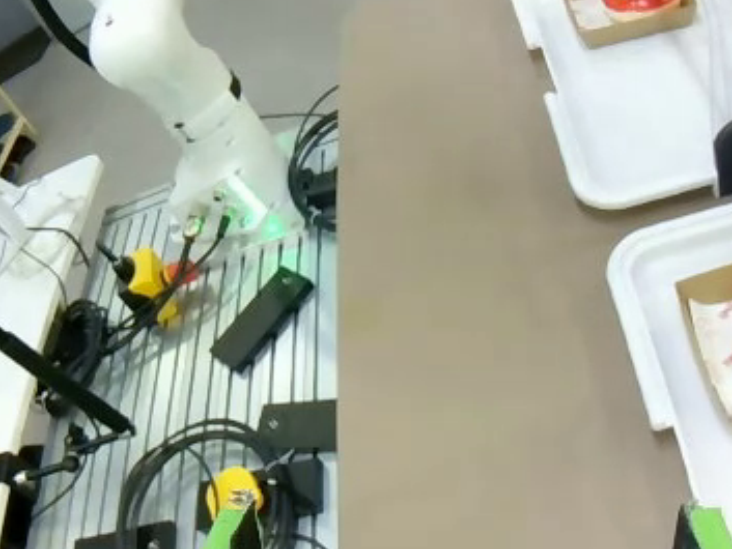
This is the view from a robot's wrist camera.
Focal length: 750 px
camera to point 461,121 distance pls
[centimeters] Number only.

81.9

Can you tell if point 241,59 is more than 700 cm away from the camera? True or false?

false

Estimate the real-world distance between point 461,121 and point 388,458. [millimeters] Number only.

401

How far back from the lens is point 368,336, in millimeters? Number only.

679

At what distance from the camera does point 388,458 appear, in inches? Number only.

23.3

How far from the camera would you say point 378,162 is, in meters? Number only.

0.828

